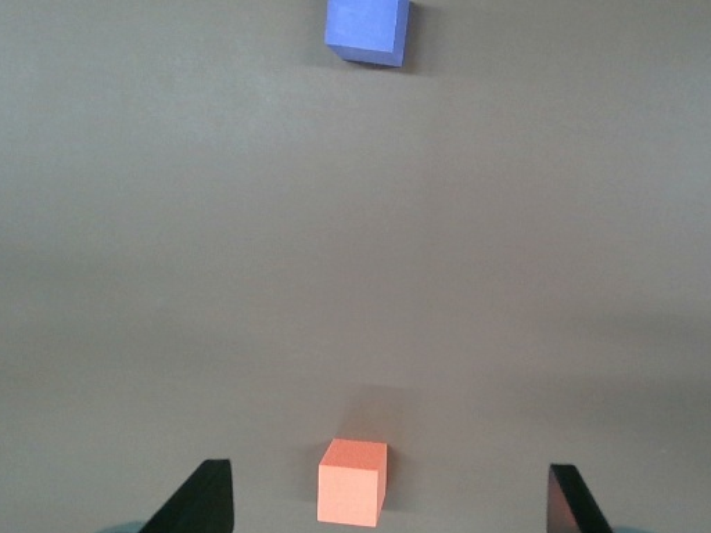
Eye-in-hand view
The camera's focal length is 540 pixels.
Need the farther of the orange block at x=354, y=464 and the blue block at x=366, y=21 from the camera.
orange block

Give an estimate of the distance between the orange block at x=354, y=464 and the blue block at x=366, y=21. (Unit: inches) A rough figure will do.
16

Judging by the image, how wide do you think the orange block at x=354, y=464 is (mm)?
65

